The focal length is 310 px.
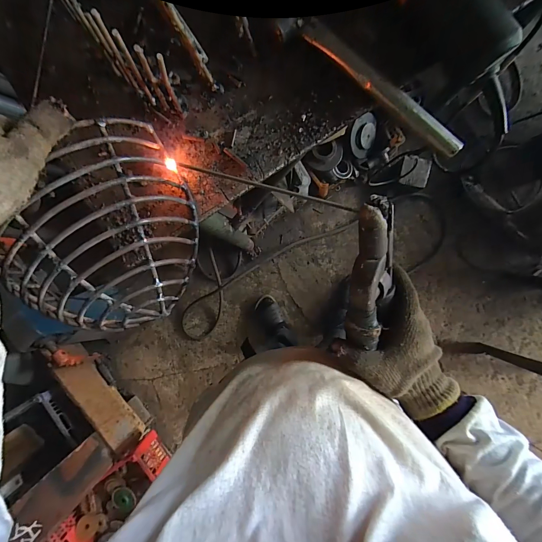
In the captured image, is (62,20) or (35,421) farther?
(35,421)

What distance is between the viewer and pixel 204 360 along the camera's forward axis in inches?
50.57

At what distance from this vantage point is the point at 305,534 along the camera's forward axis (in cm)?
20.1

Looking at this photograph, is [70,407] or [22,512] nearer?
[22,512]

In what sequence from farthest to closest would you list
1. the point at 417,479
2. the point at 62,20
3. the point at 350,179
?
the point at 350,179, the point at 62,20, the point at 417,479

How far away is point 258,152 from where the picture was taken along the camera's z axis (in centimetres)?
35.2

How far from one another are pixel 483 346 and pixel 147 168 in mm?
1250

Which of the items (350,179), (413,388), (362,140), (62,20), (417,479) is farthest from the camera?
(350,179)

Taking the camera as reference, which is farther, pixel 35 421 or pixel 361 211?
pixel 35 421

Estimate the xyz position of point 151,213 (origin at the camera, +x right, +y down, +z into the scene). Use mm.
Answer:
(-140, -68, 360)

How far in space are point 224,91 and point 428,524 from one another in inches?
17.15

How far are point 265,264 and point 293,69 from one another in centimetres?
92.3

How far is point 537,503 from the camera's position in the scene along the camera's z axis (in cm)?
27.2

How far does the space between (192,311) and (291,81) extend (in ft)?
3.51

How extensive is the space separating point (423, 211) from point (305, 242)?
1.523ft

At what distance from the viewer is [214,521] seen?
8.20 inches

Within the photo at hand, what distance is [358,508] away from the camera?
0.21 meters

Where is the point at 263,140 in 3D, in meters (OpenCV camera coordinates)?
(-0.009, -0.149, 0.353)

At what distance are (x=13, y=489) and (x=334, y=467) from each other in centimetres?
142.8

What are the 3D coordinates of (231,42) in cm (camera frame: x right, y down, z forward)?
(-4.5, -26.5, 35.6)

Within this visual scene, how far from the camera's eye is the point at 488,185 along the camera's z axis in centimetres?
117.9

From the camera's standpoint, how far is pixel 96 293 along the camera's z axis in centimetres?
28.9

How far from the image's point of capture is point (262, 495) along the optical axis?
22.2cm
